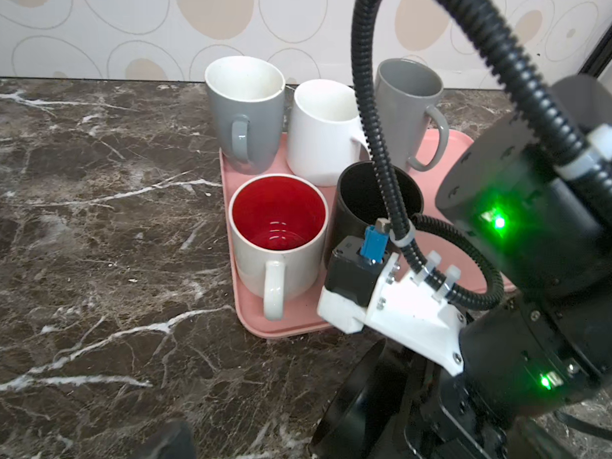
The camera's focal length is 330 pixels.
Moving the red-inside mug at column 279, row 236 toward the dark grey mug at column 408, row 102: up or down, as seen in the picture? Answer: Up.
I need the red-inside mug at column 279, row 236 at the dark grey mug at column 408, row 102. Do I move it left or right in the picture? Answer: Right.
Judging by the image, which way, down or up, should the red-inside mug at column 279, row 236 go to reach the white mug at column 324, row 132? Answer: Up.
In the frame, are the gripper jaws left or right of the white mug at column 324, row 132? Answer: Right.
